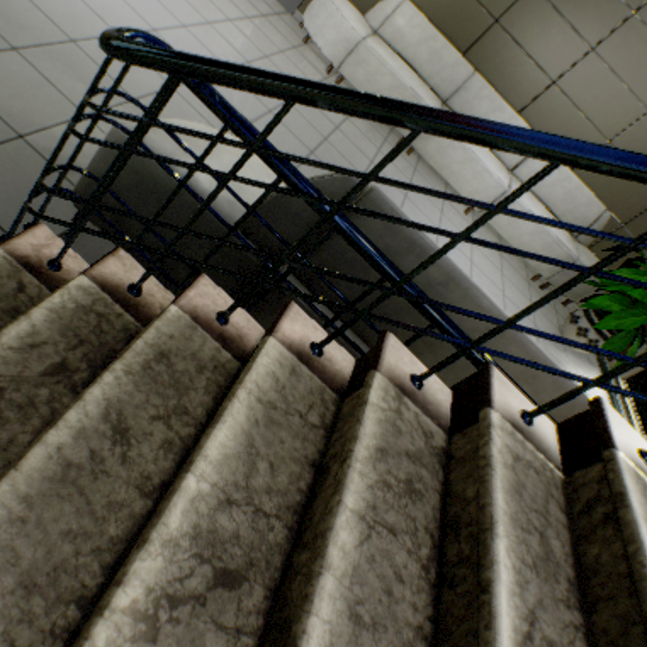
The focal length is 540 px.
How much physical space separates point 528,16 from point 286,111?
20.4 feet

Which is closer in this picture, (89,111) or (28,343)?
(28,343)

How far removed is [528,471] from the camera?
1576 mm

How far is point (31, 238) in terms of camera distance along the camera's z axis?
6.23ft

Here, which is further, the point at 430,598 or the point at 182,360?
the point at 182,360

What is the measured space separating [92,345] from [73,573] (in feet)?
2.35

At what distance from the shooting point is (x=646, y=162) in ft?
4.22

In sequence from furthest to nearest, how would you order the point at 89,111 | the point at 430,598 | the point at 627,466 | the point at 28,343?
the point at 89,111
the point at 627,466
the point at 28,343
the point at 430,598

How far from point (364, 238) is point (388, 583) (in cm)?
107

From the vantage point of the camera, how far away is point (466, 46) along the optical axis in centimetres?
657

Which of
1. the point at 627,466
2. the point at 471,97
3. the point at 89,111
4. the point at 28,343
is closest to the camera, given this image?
the point at 28,343

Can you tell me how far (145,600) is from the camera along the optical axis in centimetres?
102

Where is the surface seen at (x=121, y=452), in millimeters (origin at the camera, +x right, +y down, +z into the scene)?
(-503, 314, 1328)

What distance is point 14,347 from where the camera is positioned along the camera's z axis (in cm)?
145

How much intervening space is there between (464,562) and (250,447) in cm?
56

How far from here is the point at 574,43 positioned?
20.8ft

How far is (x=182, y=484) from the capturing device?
1.20m

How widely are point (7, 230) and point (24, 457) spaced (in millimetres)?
1276

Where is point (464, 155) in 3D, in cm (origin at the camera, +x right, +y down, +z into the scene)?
(162, -200, 641)

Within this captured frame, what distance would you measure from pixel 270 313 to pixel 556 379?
1110mm

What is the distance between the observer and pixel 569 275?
6.92 meters

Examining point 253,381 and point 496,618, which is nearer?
point 496,618

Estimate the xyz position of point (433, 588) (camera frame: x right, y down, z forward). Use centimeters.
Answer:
(24, 60, 132)
